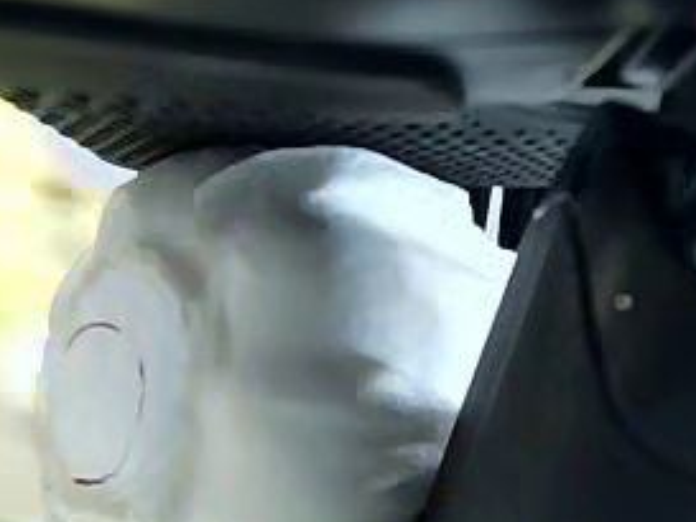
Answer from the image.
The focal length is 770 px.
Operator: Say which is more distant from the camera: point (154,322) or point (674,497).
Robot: Point (154,322) lies farther out.
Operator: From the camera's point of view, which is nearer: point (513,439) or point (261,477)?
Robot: Point (513,439).
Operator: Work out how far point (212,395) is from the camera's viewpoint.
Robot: Looks like 0.090 m.
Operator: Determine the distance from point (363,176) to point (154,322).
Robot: approx 0.031 m
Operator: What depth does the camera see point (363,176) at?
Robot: Maybe 0.093 m.
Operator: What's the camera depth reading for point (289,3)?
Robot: The depth is 0.054 m.
